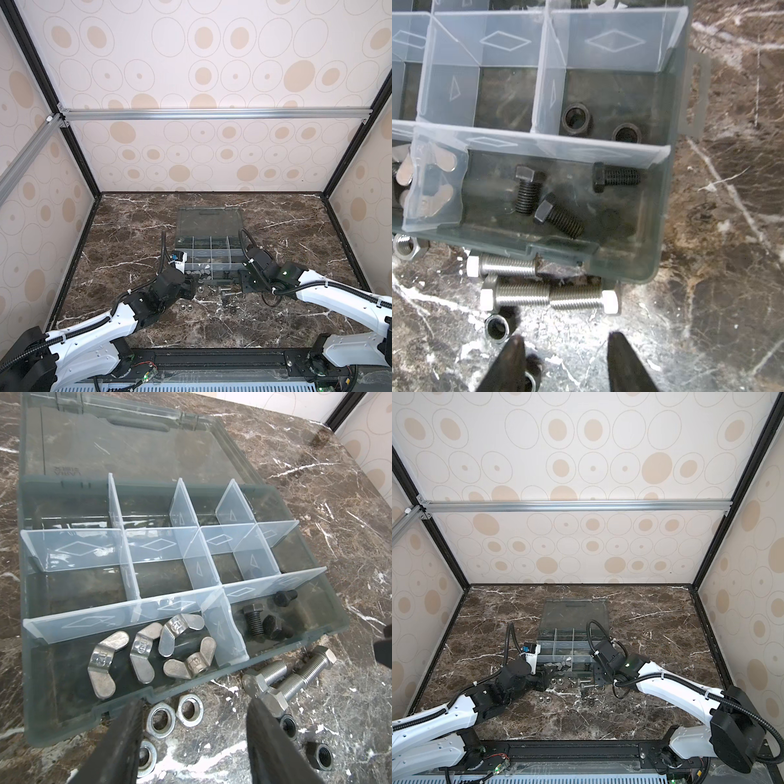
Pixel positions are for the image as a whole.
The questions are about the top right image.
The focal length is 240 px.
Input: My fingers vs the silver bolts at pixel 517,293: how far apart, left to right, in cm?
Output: Something like 3.4 cm left.
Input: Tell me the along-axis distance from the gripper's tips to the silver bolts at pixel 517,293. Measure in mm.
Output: Around 70 mm to go.
